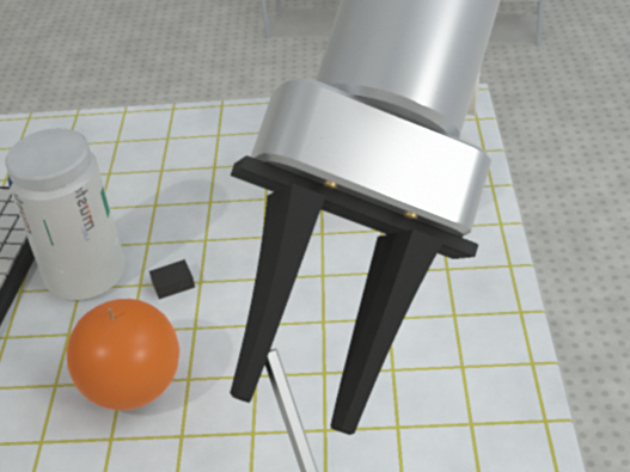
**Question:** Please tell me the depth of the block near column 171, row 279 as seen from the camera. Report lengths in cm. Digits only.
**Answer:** 81.4

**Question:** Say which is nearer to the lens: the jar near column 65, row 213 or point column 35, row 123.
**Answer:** jar near column 65, row 213

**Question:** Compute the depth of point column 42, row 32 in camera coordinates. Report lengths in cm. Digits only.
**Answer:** 277.7

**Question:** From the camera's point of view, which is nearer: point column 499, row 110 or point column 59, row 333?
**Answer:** point column 59, row 333

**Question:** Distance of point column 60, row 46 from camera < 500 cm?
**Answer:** yes

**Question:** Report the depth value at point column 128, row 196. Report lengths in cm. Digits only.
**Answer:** 92.0

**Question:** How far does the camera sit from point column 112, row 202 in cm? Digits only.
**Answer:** 91.6

